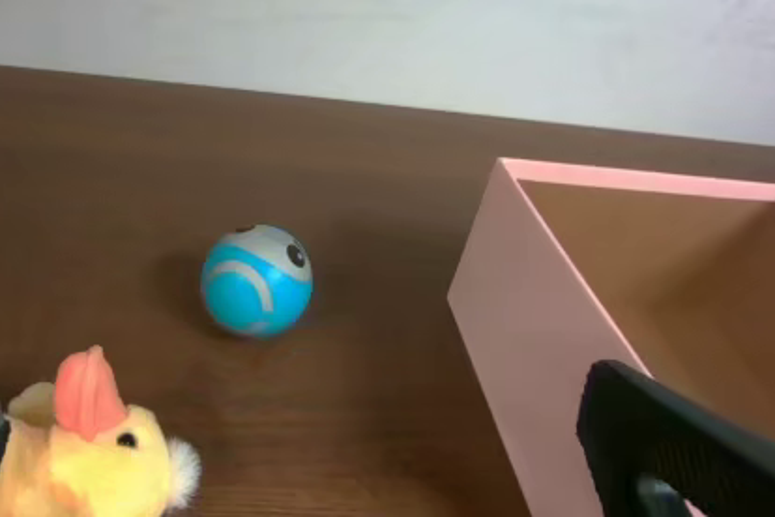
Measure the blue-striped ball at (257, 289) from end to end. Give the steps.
Physical size ≈ 5.5 cm
Edge pixels: (257, 225), (257, 336)
Size in the image = 336 - 225 = 111 px
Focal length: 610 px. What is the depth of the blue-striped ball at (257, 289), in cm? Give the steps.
Depth = focal length * physical size / size in the image = 610 * 5.5 / 111 = 30.2 cm
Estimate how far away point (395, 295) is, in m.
0.376
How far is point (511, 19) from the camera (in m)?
0.608
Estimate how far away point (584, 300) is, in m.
0.243
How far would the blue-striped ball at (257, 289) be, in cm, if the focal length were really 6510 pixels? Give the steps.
Depth = focal length * physical size / size in the image = 6510 * 5.5 / 111 = 322.6 cm
